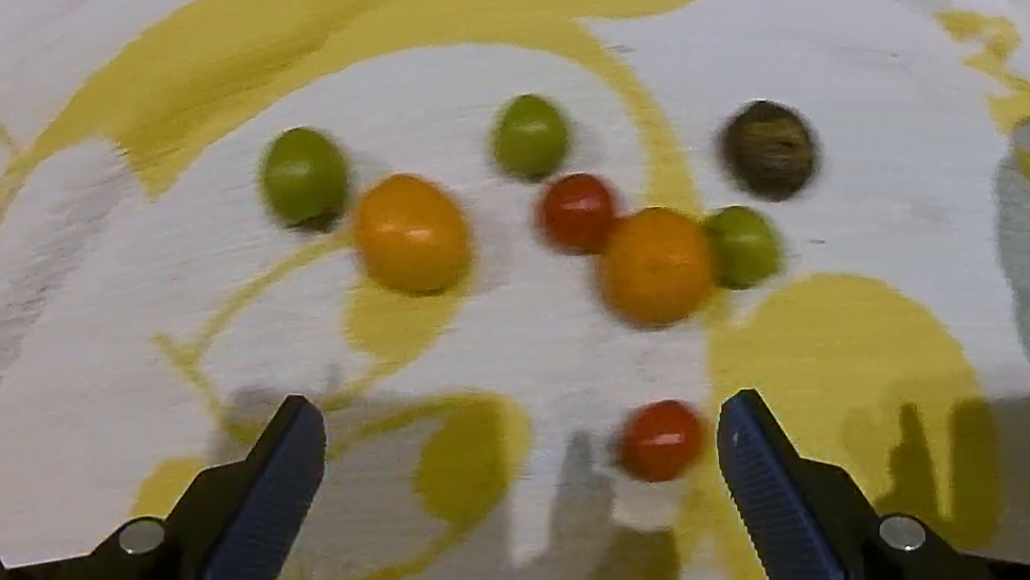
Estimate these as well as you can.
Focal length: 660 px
So the gripper opens to 1.2 cm. Is the green tomato at (530, 136) narrow enough for it? True or false?
false
To place the dark brown fruit at (767, 140) at the green tomato at (530, 136), which direction across the image would it travel, left or right?
left
